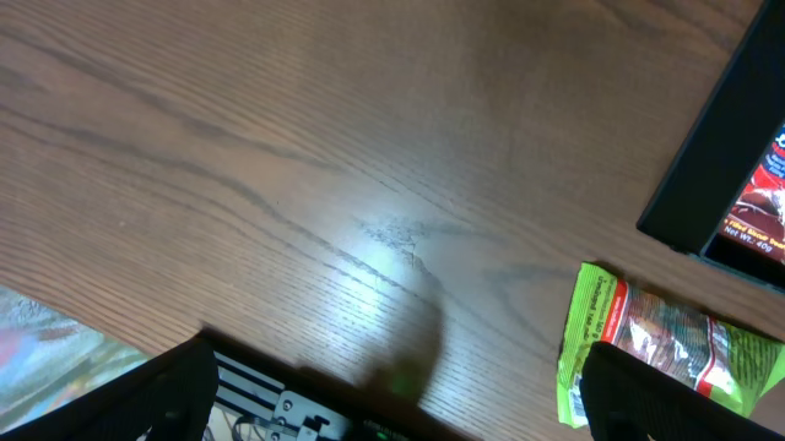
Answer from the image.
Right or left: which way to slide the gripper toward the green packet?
Right.
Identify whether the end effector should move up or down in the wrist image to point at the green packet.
Down.
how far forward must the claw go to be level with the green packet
Approx. 14.5cm.
